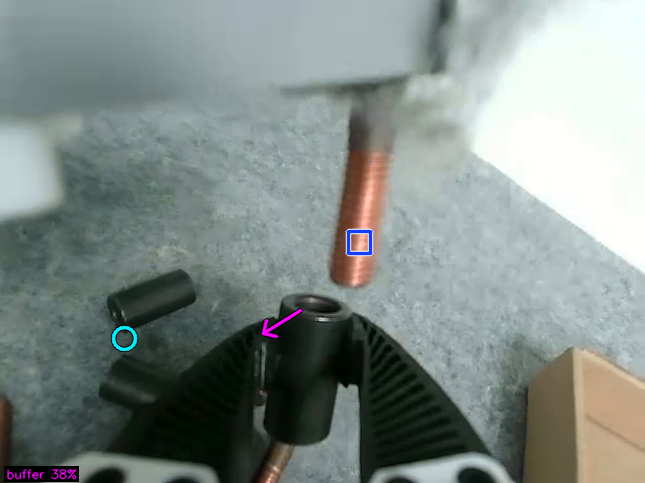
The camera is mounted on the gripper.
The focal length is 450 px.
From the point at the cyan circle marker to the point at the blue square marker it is 14.7 cm.
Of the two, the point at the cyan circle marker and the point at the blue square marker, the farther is the point at the cyan circle marker.
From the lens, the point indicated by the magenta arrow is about 11.6 cm away.
